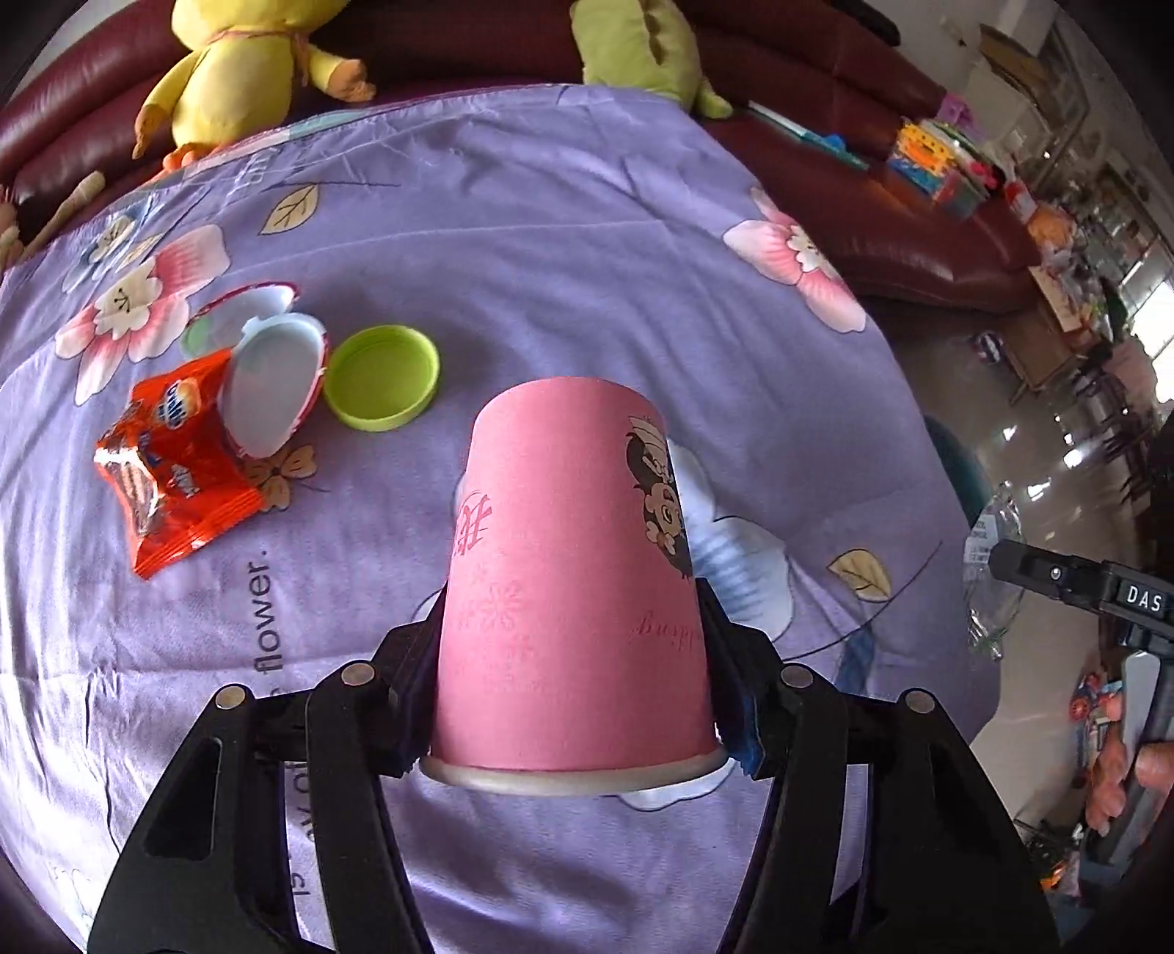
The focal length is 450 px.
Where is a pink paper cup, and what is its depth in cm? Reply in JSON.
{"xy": [572, 680], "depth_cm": 6.9}
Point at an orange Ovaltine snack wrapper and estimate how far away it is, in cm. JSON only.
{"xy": [189, 485], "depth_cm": 13.0}
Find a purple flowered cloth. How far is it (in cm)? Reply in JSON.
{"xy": [544, 230], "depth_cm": 27.0}
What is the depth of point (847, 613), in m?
0.190
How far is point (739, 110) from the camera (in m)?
0.689
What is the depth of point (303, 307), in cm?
21.0
